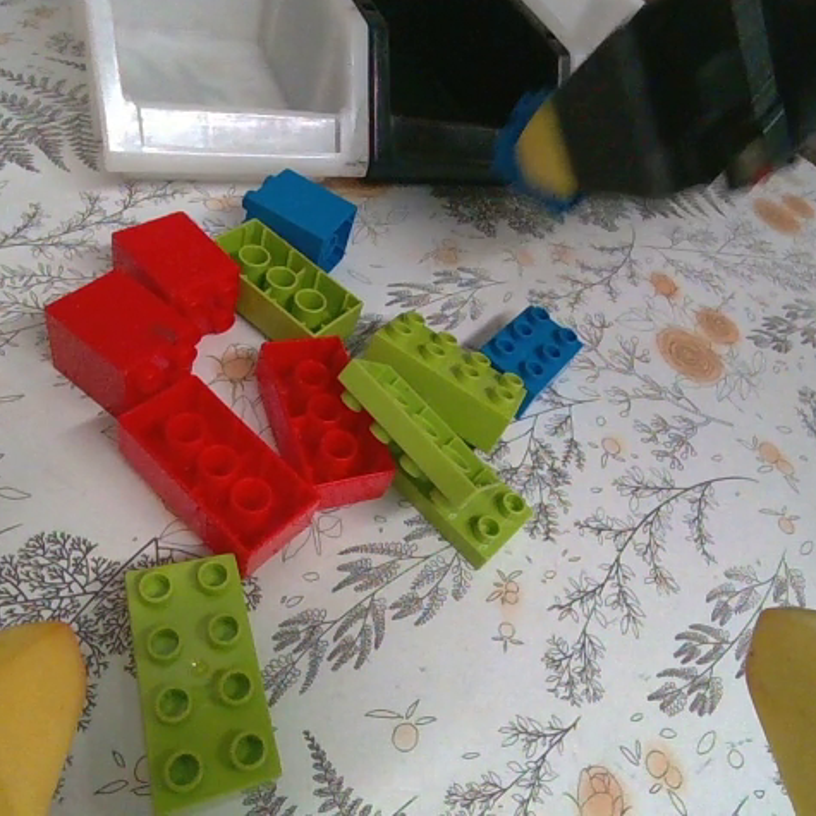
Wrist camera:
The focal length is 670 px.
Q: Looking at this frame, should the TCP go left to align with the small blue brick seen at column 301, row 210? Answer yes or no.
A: yes
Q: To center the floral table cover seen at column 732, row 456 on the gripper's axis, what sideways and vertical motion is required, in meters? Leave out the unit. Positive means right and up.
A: (0.159, -0.092)
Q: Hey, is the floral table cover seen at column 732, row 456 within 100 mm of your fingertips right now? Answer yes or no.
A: no
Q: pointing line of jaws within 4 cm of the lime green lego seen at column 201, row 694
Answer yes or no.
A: no
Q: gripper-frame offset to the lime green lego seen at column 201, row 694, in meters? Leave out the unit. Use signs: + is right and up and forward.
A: (-0.055, -0.074, 0.056)
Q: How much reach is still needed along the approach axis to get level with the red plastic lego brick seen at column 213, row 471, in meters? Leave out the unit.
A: 0.116
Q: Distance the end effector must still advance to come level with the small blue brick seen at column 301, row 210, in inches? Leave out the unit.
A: 9.0
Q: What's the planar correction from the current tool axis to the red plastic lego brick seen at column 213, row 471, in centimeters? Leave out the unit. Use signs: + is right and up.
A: (-6.3, -4.2)
